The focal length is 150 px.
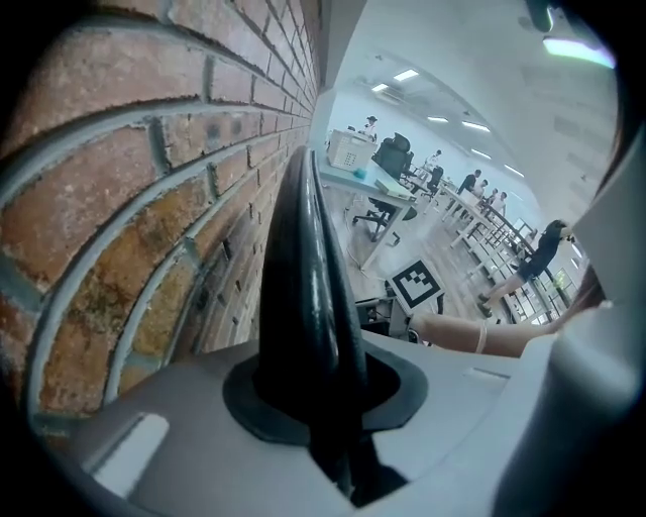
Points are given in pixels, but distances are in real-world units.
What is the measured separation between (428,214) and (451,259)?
155.3cm

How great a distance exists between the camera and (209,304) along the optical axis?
187 millimetres

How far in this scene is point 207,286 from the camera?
7.07 inches

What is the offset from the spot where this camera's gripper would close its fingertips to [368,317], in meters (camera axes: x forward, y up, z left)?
(0.110, -0.044, -0.066)

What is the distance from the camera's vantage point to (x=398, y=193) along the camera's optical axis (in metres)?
0.771

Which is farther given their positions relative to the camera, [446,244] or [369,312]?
[446,244]

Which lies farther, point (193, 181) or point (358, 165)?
point (358, 165)

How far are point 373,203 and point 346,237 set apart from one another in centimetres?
50.1

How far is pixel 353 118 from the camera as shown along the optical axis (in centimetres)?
391.6

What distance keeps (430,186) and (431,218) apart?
61.74 inches

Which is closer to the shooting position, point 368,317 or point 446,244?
point 368,317

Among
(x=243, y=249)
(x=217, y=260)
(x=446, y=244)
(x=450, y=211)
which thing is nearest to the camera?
(x=217, y=260)

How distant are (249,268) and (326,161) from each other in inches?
34.78

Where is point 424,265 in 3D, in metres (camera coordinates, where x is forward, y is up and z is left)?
(0.190, -0.015, -0.145)

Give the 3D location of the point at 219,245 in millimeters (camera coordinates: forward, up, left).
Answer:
(201, 13, 151)

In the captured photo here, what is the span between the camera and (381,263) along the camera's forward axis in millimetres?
1526

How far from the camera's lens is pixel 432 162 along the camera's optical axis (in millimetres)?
3725

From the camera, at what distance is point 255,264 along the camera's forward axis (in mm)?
446

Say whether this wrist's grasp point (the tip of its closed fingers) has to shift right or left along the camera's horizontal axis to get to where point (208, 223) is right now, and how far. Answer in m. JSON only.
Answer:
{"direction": "left", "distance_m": 0.148}

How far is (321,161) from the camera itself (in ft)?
2.933

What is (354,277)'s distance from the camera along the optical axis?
130.9cm

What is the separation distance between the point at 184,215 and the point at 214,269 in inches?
4.02

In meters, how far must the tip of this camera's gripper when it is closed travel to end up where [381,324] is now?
0.141

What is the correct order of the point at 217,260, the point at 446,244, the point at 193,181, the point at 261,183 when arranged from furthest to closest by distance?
the point at 446,244 > the point at 261,183 > the point at 217,260 > the point at 193,181

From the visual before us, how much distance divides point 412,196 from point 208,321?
1050mm

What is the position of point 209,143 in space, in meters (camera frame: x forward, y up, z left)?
(0.120, 0.120, 0.121)

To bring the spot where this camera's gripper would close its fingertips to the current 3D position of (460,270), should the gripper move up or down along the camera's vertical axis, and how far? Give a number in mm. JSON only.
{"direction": "down", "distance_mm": 187}
